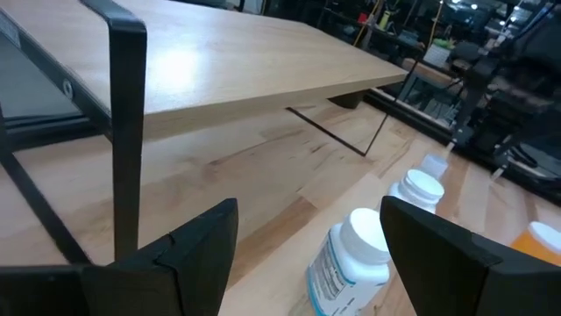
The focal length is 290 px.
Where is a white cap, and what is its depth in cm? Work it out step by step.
Pixel: (363, 238)
Opposite edges: (355, 210), (369, 263)
Size in the image = sqrt((369 - 355)^2 + (263 - 210)^2) = 55 px
Real size ≈ 3.7 cm
Distance = focal length * real size / size in the image = 290 * 3.7 / 55 = 19.5 cm
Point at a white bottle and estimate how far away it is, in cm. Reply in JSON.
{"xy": [347, 273], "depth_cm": 19.3}
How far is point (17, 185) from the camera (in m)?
0.233
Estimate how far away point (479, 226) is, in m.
0.408
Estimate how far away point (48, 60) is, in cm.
12.2
